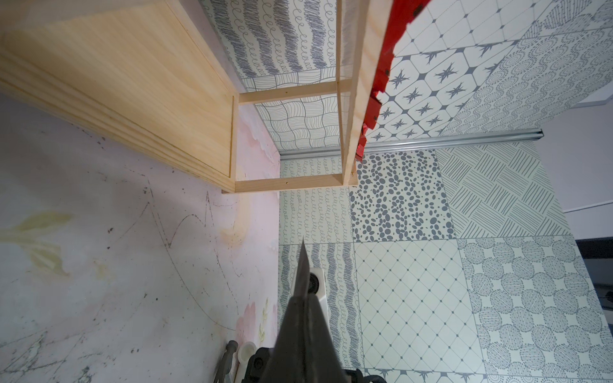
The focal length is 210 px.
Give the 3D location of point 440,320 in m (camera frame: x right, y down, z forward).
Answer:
(0.426, 0.388, 0.664)

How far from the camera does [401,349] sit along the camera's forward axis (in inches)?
25.98

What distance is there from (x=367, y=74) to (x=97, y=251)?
231 millimetres

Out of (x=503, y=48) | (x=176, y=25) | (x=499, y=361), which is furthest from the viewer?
(x=499, y=361)

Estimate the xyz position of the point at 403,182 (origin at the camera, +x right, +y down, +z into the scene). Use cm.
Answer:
(38.0, -1.4, 80.7)

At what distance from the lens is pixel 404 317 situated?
68.1 cm

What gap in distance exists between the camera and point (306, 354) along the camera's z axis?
0.215 ft

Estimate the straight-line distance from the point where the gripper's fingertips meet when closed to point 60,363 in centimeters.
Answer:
18.2

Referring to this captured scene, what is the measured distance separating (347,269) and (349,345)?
0.699 feet

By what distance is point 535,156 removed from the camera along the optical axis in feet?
2.492

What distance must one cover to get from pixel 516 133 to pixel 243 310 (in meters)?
1.040

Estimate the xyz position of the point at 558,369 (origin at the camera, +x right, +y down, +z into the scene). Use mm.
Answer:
(702, 471, 589)

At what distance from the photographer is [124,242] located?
0.194 m

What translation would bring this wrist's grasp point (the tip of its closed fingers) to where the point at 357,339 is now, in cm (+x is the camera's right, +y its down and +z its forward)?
(17.5, 40.5, 59.0)

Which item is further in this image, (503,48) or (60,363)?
(503,48)

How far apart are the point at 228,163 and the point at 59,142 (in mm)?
211

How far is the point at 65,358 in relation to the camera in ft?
0.484

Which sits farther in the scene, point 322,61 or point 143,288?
point 322,61

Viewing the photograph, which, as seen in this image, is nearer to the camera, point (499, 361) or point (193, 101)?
point (193, 101)

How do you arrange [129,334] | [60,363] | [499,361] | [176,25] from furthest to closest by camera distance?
[499,361], [176,25], [129,334], [60,363]

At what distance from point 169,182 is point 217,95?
153 mm

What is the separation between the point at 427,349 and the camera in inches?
25.54

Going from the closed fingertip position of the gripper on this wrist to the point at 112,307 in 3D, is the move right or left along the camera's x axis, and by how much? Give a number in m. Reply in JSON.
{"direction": "left", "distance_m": 0.160}

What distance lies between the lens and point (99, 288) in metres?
0.171

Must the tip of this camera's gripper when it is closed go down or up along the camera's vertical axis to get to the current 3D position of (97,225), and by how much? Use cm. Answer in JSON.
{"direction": "up", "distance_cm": 2.1}

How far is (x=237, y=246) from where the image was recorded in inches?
16.64

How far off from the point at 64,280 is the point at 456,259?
88.4cm
